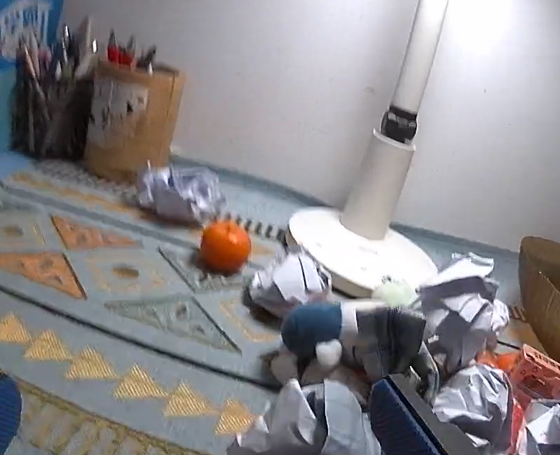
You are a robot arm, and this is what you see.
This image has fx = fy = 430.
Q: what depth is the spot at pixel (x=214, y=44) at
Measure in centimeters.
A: 44.5 cm
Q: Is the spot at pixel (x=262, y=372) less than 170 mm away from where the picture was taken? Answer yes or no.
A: no
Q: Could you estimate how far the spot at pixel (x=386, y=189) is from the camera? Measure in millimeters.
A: 405 mm
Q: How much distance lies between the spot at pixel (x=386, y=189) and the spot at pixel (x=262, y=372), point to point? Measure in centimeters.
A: 23.5 cm
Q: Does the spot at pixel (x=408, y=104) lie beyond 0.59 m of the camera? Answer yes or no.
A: no
